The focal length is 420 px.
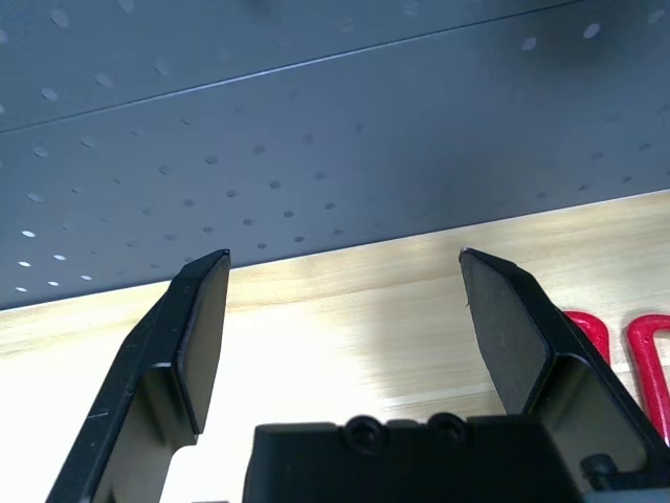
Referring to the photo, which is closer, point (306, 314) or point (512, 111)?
point (512, 111)

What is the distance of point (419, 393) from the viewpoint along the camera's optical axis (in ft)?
0.731

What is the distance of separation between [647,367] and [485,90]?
15.4 cm

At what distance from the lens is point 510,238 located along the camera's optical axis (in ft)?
0.817

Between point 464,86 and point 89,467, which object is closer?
point 89,467

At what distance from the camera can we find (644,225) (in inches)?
9.23

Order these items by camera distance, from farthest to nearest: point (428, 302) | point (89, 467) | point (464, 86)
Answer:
point (428, 302) > point (464, 86) > point (89, 467)

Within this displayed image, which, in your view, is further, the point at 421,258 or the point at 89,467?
the point at 421,258

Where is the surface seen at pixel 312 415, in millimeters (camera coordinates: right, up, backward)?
(-12, -91, -233)

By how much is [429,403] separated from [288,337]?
0.298 feet

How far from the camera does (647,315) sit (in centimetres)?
21.1

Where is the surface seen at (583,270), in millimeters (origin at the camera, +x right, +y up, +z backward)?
(140, -9, -230)

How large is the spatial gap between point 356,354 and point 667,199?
0.663ft

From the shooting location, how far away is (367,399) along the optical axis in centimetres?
22.9

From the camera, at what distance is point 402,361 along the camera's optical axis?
0.233 meters

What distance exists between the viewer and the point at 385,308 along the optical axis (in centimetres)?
24.8

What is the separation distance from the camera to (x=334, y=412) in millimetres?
231

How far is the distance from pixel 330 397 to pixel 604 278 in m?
0.166

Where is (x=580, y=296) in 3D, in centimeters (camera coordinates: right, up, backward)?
(13.5, -2.3, -22.5)

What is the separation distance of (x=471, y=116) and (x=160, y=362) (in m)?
0.168

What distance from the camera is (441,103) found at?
182mm

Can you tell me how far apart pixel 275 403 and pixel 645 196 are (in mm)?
249

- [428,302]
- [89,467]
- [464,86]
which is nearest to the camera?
[89,467]
